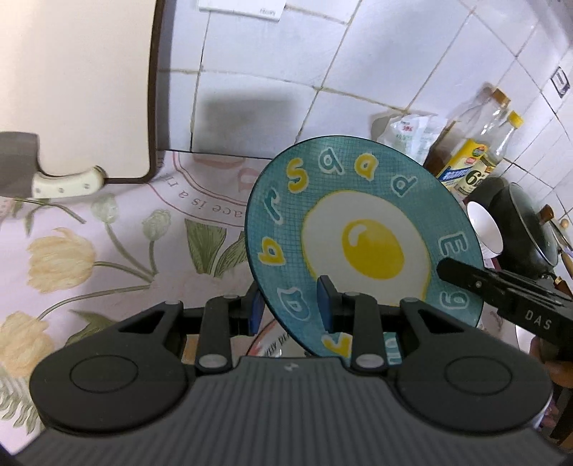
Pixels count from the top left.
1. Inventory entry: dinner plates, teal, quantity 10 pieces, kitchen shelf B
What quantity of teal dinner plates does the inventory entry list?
The entry lists 10 pieces.
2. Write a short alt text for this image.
A black gripper with a teal egg-patterned plate over a floral tablecloth.
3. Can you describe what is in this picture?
A black gripper holds a teal plate with a fried-egg design upright above a floral-patterned surface, with white wall tiles, bottles and other kitchen items behind it.
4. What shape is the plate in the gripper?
Round
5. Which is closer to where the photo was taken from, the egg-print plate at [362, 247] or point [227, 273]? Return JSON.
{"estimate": "egg-print plate at [362, 247]"}
